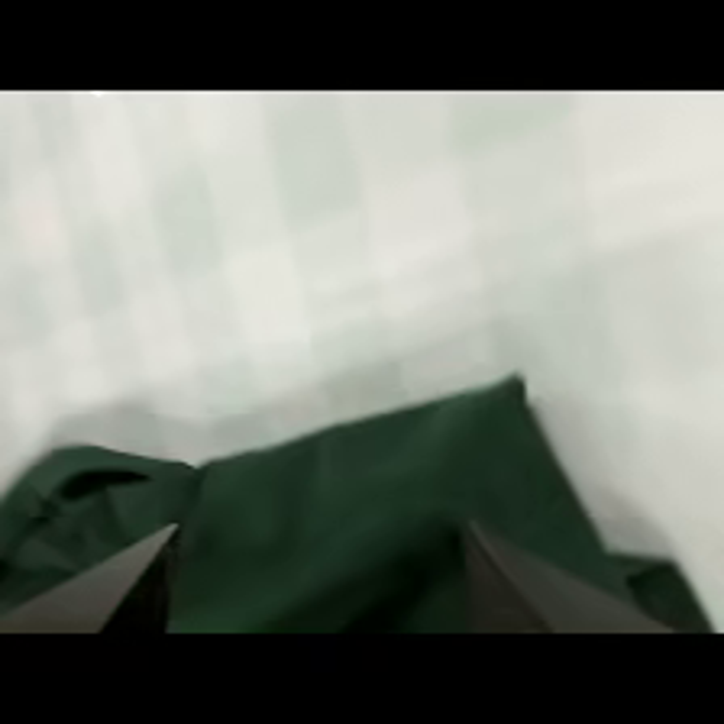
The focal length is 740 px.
depth reading for the point at [492, 247] - 24 cm
lens-to-point at [715, 463] distance - 22 cm
estimated depth of the point at [150, 366] - 38 cm
the point at [612, 202] farther than the point at [79, 589] by - 7 cm
